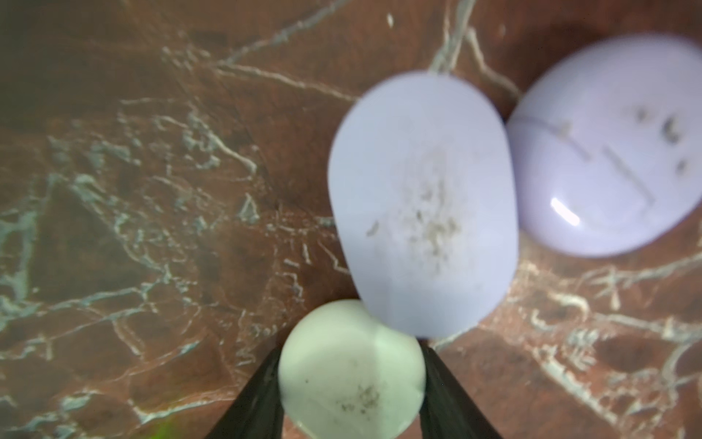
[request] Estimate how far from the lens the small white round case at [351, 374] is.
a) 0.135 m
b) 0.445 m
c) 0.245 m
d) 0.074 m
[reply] d) 0.074 m
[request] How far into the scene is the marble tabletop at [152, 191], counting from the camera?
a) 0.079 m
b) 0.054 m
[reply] a) 0.079 m
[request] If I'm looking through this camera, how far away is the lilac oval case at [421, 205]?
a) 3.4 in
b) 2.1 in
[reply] b) 2.1 in
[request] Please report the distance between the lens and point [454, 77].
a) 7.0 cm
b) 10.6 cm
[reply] a) 7.0 cm
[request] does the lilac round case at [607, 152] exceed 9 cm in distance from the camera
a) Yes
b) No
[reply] b) No
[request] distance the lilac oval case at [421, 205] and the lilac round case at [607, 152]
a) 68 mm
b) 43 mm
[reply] b) 43 mm
